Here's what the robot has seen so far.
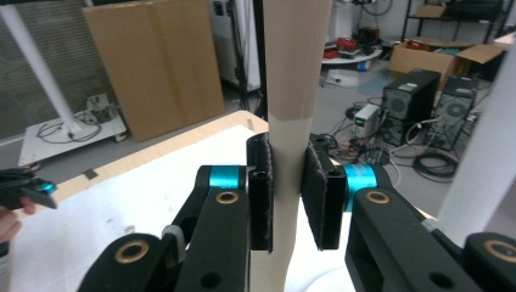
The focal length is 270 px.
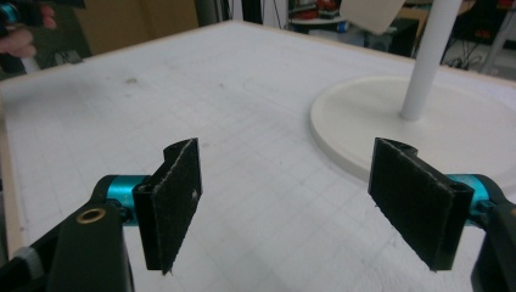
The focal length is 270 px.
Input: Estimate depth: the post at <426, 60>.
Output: about 9.1 in
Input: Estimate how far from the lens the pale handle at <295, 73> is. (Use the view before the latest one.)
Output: about 3.0 in
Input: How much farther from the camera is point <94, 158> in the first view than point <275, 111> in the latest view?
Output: 59.2 in
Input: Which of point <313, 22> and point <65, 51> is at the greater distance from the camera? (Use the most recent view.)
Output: point <313, 22>
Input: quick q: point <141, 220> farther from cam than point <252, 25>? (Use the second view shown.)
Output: no
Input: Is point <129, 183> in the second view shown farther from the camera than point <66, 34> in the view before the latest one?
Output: no
